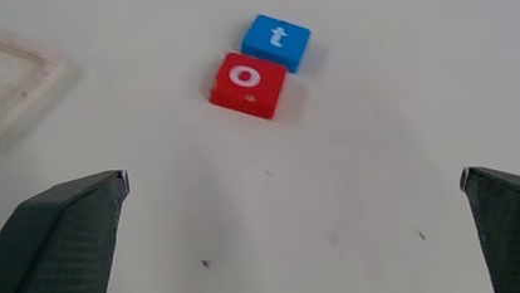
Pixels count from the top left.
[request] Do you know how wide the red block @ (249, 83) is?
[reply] Approximately 3.0 cm.
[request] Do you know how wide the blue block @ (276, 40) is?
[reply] Approximately 3.0 cm.
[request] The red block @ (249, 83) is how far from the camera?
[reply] Approximately 23.4 cm.
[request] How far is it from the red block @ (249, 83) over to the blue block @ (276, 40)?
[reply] Approximately 3.6 cm.
